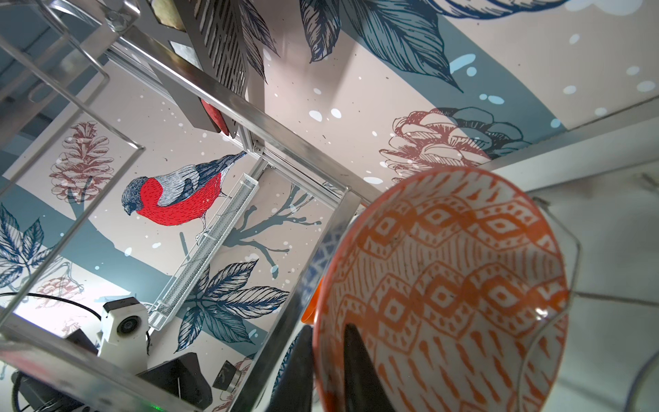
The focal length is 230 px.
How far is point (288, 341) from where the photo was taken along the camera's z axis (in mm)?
141

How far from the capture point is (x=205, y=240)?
0.709 metres

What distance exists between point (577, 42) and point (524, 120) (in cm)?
7.9

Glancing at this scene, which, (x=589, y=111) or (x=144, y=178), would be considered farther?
(x=144, y=178)

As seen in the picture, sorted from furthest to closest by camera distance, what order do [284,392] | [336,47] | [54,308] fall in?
1. [54,308]
2. [336,47]
3. [284,392]

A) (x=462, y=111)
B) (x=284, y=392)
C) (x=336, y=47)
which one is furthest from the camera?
(x=336, y=47)

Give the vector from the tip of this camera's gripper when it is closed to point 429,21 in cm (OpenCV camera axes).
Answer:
(10.4, -22.2, 14.0)

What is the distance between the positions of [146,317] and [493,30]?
461 mm

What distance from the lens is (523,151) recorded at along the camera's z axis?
273 millimetres

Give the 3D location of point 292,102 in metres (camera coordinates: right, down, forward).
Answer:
(-0.077, -0.201, 0.493)

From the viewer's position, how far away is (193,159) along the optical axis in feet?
2.534

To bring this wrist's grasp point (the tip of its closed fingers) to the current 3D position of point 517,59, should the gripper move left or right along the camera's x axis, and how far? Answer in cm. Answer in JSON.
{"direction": "right", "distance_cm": 17.9}

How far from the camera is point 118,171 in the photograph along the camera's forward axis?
0.719 metres

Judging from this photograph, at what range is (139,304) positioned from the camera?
26.7 centimetres

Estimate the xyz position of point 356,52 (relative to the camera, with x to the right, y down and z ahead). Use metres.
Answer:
(0.037, -0.190, 0.312)

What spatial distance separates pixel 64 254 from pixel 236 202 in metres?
0.496

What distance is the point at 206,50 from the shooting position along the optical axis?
22.0 centimetres

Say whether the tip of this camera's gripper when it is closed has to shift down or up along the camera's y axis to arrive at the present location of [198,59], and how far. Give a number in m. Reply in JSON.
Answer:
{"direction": "up", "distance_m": 0.173}

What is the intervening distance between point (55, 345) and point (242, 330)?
2.326 ft

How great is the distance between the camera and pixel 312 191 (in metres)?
0.825

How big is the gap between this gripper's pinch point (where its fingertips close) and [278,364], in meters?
0.064

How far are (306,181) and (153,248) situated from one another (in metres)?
0.516

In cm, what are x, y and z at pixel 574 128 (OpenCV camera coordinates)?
(24.6, -6.9, 23.1)

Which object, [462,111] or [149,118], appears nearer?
[462,111]

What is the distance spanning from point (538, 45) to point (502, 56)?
27mm

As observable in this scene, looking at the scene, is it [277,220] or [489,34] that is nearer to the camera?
[489,34]

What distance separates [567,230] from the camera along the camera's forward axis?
0.160m
